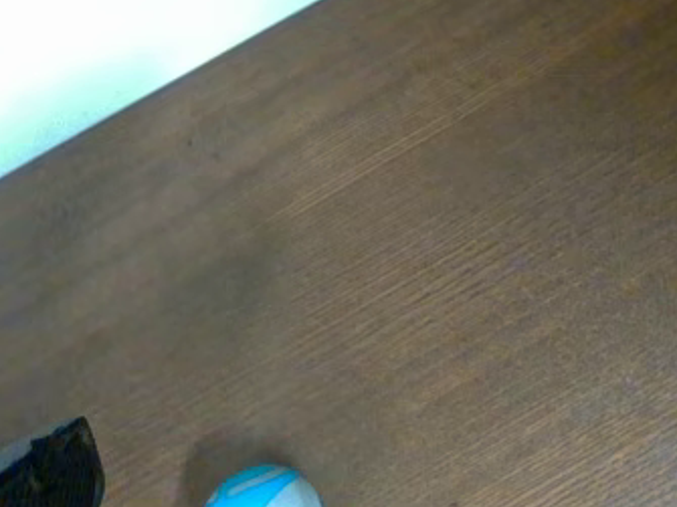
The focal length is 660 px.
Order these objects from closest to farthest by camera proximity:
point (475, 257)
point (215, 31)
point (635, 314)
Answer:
point (635, 314)
point (475, 257)
point (215, 31)

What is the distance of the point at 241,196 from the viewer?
42.8 cm

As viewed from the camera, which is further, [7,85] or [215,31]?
[215,31]

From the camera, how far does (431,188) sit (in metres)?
0.392

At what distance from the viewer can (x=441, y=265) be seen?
14.69 inches

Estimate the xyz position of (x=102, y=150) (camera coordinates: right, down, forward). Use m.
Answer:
(-0.162, -0.073, 0.474)

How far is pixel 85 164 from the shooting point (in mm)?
472

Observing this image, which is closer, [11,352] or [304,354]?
[304,354]

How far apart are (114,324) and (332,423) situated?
15.3cm

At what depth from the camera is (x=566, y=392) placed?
1.082 feet

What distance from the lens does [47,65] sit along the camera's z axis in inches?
16.94

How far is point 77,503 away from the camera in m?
0.099

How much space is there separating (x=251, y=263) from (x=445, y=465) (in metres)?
0.164

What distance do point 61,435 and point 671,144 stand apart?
1.187 feet

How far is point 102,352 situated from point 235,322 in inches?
3.34

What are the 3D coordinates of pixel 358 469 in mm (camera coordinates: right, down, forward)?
(12, 111, 347)

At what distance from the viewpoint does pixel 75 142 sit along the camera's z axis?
48.3 cm

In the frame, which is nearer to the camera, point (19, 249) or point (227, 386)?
point (227, 386)

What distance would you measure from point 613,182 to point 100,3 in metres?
0.326

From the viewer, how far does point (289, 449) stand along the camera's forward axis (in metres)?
0.361

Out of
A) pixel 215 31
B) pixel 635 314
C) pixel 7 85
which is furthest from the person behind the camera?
pixel 215 31

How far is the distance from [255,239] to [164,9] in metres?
0.162

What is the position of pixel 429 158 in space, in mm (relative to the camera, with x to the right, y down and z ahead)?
(57, -59, 400)
